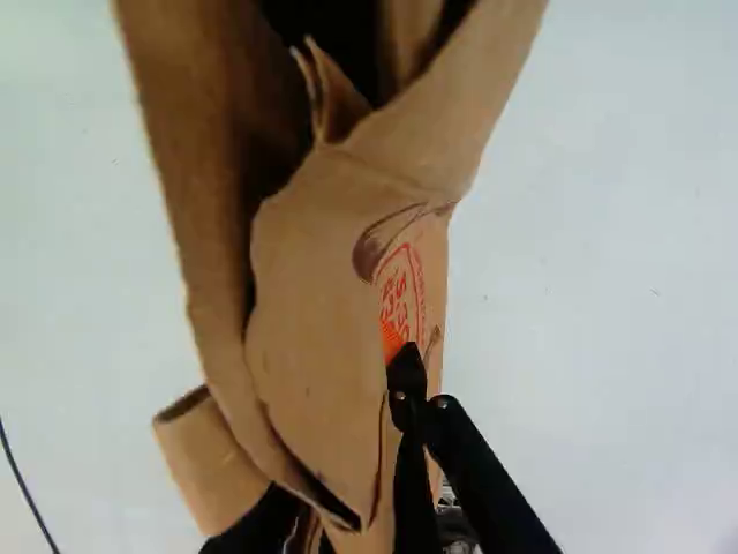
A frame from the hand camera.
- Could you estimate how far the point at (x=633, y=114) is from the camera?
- 596 millimetres
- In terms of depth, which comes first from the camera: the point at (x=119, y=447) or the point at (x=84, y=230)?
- the point at (x=84, y=230)
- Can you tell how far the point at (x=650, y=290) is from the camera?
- 669 millimetres
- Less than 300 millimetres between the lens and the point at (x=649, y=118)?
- no
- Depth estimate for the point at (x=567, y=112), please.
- 598 millimetres
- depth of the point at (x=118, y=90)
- 596 millimetres
